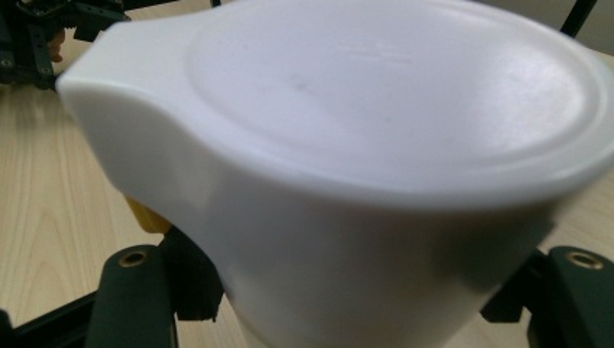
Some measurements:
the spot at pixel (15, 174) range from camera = 0.25 meters.
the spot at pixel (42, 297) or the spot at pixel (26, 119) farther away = The spot at pixel (26, 119).
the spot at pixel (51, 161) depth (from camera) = 0.26 meters.
